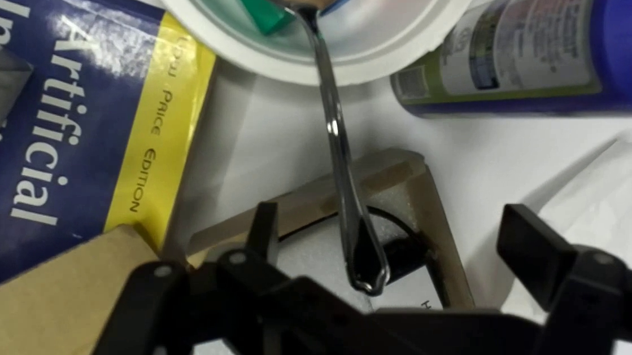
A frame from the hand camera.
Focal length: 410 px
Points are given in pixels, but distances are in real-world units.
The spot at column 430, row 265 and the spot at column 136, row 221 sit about one hundred forty-five millimetres from each other.
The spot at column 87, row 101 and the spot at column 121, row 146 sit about twenty-one millimetres from each other.
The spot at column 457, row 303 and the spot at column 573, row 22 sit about one hundred fifty-five millimetres from each other.
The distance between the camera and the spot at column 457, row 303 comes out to two hundred twenty-four millimetres.
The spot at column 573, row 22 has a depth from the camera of one hundred fifteen millimetres.
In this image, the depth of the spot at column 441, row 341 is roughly eighty-seven millimetres.
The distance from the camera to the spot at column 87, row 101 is one hundred sixty-one millimetres.
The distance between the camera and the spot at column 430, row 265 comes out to two hundred nineteen millimetres.
